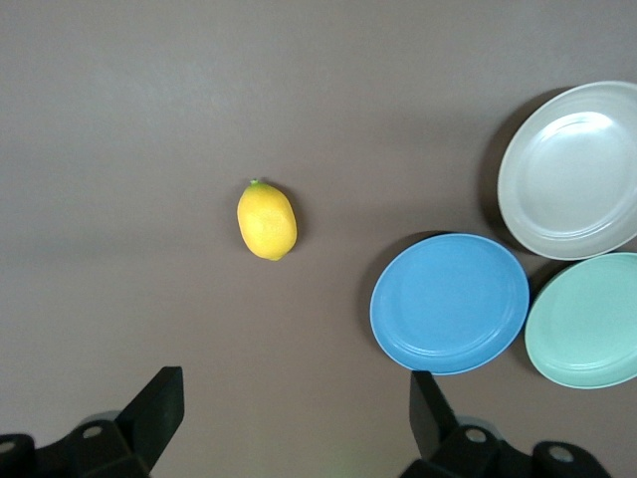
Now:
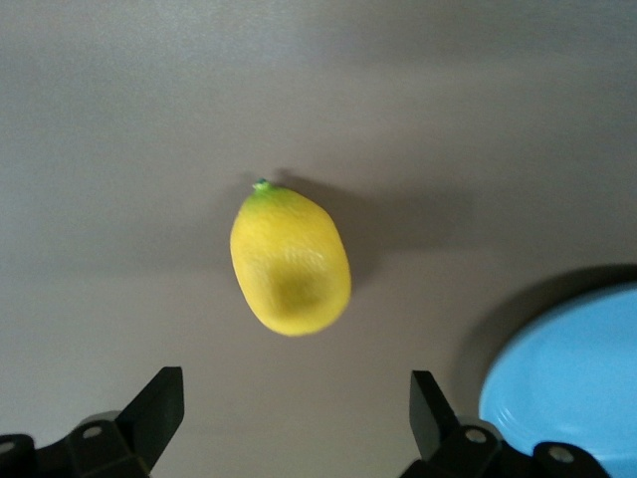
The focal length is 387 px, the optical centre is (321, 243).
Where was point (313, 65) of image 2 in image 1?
[281, 128]
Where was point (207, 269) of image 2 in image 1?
[218, 233]
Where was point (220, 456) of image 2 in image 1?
[209, 382]
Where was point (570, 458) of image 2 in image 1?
on the gripper
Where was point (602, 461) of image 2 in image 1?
[449, 361]
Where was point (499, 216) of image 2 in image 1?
[371, 203]
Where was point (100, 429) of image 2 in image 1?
on the gripper
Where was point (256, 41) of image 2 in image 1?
[256, 116]
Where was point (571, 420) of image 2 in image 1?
[428, 333]
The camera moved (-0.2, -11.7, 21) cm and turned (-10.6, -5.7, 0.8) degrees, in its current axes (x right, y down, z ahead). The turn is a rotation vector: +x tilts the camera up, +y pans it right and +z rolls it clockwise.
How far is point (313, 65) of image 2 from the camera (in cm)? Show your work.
Same point in image 1: (281, 128)
Lens distortion: small
With the camera's turn undone = (281, 128) rotated by (10.6, 5.7, -0.8) degrees = (316, 46)
Shift in y = 46 − 65 = -19 px
Pixels from centre = 46 − 243 = -197 px
Depth = (focal length × move down − pixels from centre × move ahead) / shift = (387 × (-11.7) − (-197) × 21) / (-19) = (-4527.9 − (-4137)) / (-19) = -390.9 / (-19) = 20.6 cm
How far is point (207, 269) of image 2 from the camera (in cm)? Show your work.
Same point in image 1: (218, 233)
Lens distortion: small
With the camera's turn undone = (218, 233) rotated by (10.6, 5.7, -0.8) degrees = (256, 162)
Shift in y = 162 − 269 = -107 px
Pixels from centre = 162 − 243 = -81 px
Depth = (focal length × move down − pixels from centre × move ahead) / shift = (387 × (-11.7) − (-81) × 21) / (-107) = (-4527.9 − (-1701)) / (-107) = -2826.9 / (-107) = 26.4 cm
